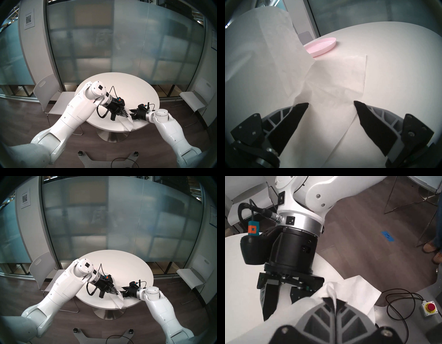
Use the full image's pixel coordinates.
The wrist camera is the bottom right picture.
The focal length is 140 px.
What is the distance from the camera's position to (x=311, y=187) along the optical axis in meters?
0.205

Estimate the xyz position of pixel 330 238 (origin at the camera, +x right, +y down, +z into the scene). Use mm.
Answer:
(-32, -208, 1397)

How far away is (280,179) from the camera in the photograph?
214 millimetres

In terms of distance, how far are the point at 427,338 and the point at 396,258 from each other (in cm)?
61.7

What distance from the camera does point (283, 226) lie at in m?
0.206

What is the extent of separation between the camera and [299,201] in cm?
21.9

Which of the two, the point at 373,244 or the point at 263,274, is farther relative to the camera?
the point at 373,244

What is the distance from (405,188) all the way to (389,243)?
974 mm

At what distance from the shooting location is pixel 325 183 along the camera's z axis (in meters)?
0.201

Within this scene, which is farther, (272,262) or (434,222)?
(434,222)

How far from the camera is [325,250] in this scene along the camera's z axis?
1319 mm

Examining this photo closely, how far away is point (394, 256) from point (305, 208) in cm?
105.5

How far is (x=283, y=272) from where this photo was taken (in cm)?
19.9

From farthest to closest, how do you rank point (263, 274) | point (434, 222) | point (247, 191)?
point (247, 191)
point (434, 222)
point (263, 274)

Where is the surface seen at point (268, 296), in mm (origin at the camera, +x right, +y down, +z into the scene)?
(-122, 68, 257)

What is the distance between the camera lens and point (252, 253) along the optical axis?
18.0 cm

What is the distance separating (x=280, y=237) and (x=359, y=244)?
1129mm
